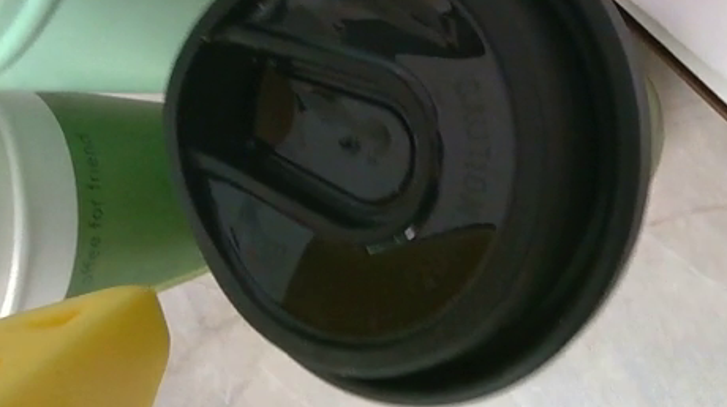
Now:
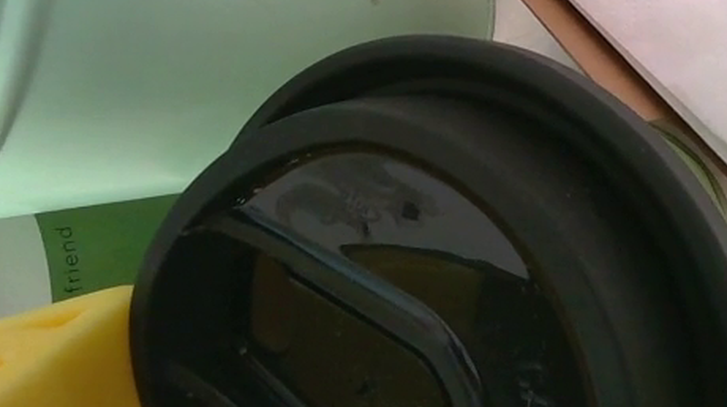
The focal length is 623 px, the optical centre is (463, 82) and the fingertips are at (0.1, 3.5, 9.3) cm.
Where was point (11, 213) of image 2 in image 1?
[47, 86]
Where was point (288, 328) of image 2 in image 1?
[285, 123]
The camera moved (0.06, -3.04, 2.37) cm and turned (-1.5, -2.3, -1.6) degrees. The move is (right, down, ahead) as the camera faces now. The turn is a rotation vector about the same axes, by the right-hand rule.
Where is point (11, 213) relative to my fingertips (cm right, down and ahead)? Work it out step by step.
In image 1: (47, 86)
Lens distortion: small
Corrected for the turn = (47, 86) rotated by (1.5, 2.3, 1.6) degrees = (82, 59)
Parallax in y = 59 − 213 = -154 px
Pixels from centre = 59 − 82 = -23 px
Depth = (focal length × move down − pixels from centre × move ahead) ÷ parallax = (623 × (-3.04) − (-23) × 2.37) ÷ (-154) = (-1893.92 − (-54.51)) ÷ (-154) = -1839.41 ÷ (-154) = 11.9 cm
Right of the camera = (x − centre x) × depth ÷ focal length = (11 − 463) × 11.9 ÷ 623 = -8.6 cm
Down from the camera = (y − centre y) × depth ÷ focal length = (213 − 82) × 11.9 ÷ 623 = 2.5 cm
Offset = (right, down, depth) − fingertips = (-8.6, 2.5, 11.9) − (0.1, 3.5, 9.3) = (-8.7, -1.0, 2.6) cm
Between the fingers? no
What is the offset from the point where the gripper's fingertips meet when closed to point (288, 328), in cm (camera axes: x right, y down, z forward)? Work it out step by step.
In image 1: (285, 123)
Lens distortion: small
Corrected for the turn = (285, 123) rotated by (1.5, 2.3, 1.6) degrees = (311, 102)
Parallax in y = 102 − 328 = -226 px
Pixels from centre = 102 − 82 = 20 px
Depth = (focal length × move down − pixels from centre × move ahead) ÷ parallax = (623 × (-3.04) − 20 × 2.37) ÷ (-226) = (-1893.92 − 47.4) ÷ (-226) = -1941.32 ÷ (-226) = 8.6 cm
Right of the camera = (x − centre x) × depth ÷ focal length = (288 − 463) × 8.6 ÷ 623 = -2.4 cm
Down from the camera = (y − centre y) × depth ÷ focal length = (328 − 82) × 8.6 ÷ 623 = 3.4 cm
Offset = (right, down, depth) − fingertips = (-2.4, 3.4, 8.6) − (0.1, 3.5, 9.3) = (-2.5, -0.1, -0.7) cm
Between the fingers? maybe
